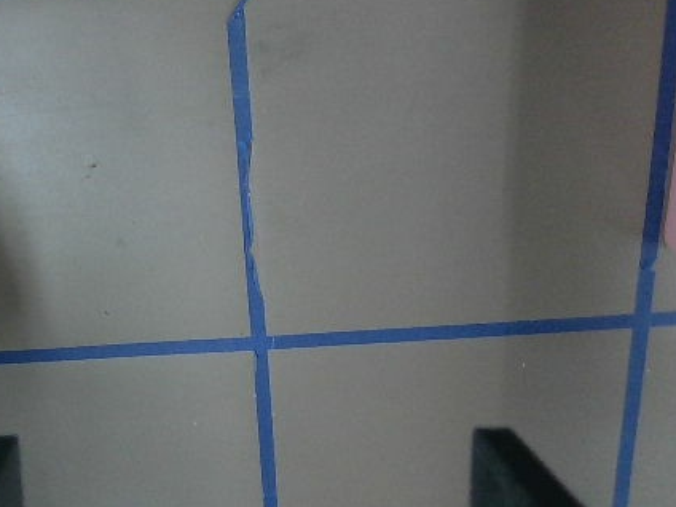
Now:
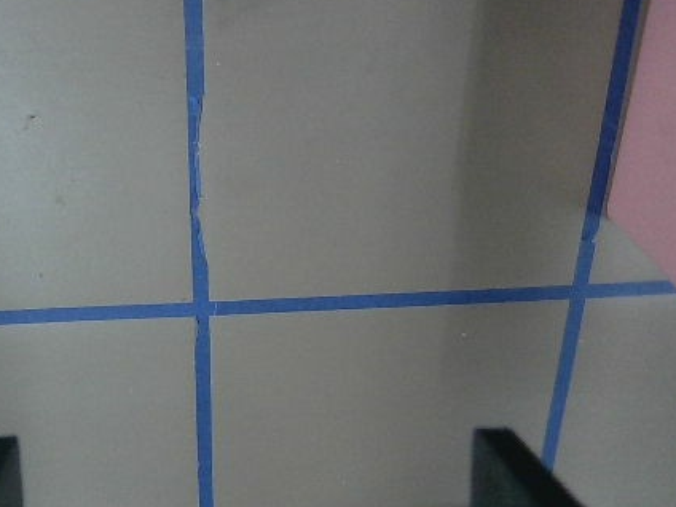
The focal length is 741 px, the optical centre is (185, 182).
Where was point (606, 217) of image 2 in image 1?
[664, 245]
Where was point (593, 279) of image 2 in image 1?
[656, 307]
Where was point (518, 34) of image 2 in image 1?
[558, 68]
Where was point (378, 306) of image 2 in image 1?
[434, 339]
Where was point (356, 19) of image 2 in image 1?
[395, 63]
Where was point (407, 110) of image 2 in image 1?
[451, 147]
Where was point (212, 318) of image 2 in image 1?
[270, 351]
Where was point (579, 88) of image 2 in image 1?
[625, 118]
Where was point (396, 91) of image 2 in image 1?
[438, 129]
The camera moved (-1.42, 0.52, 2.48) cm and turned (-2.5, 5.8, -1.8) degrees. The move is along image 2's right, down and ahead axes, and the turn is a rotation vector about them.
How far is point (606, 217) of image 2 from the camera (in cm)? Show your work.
Same point in image 1: (664, 245)
Lens distortion: small
With the camera's turn undone = (664, 245) rotated by (2.5, -5.8, 1.8) degrees = (561, 223)
Parallax in x = 561 - 606 = -45 px
Pixels from centre = 561 - 185 = 376 px
Depth = (focal length * move right - pixels from centre * move ahead) / parallax = (741 * (-1.42) - 376 * 2.48) / (-45) = (-1052.22 - 932.48) / (-45) = -1984.7 / (-45) = 44.1 cm
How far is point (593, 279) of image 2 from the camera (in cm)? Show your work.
Same point in image 1: (656, 307)
Lens distortion: small
With the camera's turn undone = (656, 307) rotated by (2.5, -5.8, 1.8) degrees = (551, 281)
Parallax in x = 551 - 593 = -42 px
Pixels from centre = 551 - 185 = 366 px
Depth = (focal length * move right - pixels from centre * move ahead) / parallax = (741 * (-1.42) - 366 * 2.48) / (-42) = (-1052.22 - 907.68) / (-42) = -1959.9 / (-42) = 46.7 cm
